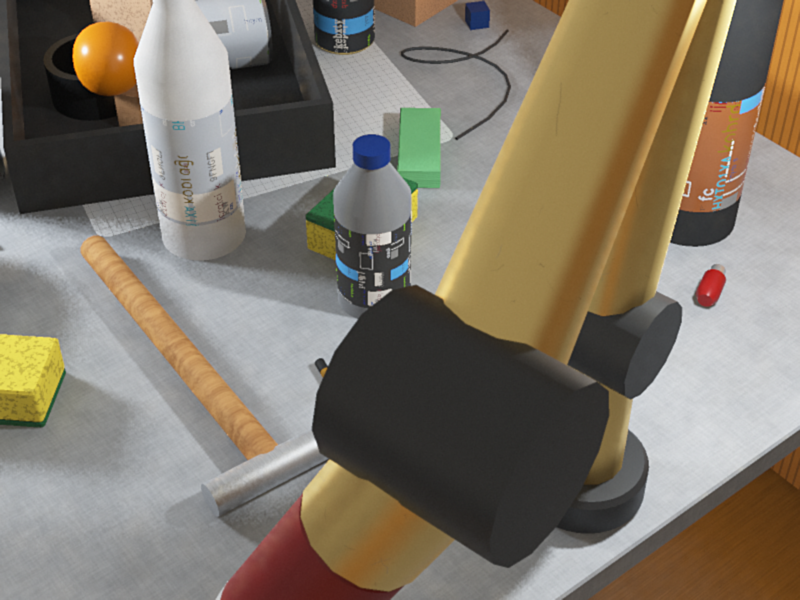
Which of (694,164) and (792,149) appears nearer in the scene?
(694,164)

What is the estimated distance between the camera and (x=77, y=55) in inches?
49.40

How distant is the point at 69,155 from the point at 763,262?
0.63 meters

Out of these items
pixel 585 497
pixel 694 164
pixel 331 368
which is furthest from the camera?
pixel 694 164

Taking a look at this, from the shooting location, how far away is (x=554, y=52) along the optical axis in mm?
532

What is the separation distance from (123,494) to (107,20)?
0.65 m

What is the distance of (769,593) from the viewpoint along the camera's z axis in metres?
1.65

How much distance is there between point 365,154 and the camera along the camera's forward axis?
1.03 meters

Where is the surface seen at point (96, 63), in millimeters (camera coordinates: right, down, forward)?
(-285, -222, 1246)

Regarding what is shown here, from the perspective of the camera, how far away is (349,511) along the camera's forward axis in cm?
47.1

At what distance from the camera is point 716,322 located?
1.12 meters

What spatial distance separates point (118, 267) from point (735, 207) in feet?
1.79

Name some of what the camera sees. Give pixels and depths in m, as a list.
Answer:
- plug [711, 285]: 1.128 m

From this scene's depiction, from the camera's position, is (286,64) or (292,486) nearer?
(292,486)

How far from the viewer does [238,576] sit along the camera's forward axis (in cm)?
53.4

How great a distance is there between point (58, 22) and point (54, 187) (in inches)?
13.19

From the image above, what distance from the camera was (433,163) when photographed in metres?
1.25

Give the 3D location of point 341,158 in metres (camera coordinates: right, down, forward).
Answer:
(-0.057, -0.138, 1.296)
